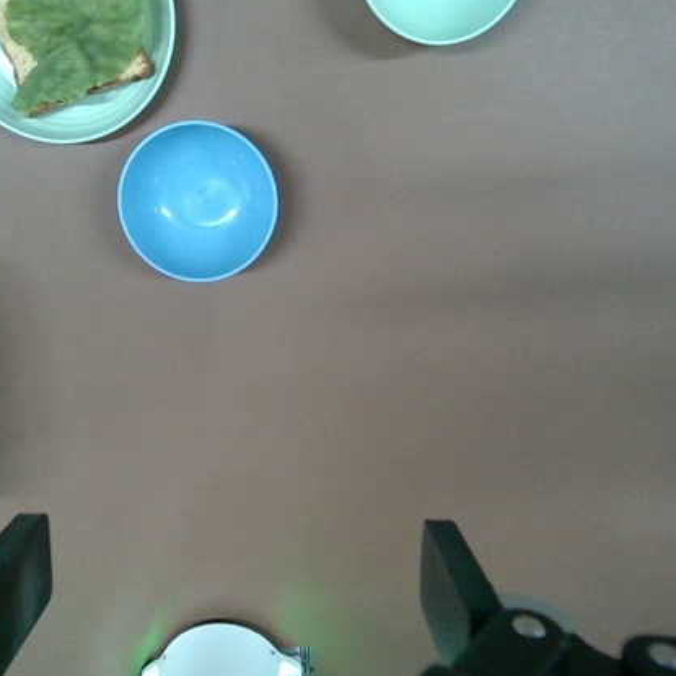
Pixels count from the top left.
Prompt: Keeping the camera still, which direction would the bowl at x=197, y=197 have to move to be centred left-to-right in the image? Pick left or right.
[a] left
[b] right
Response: b

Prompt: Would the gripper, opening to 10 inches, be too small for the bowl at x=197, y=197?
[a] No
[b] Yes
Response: a

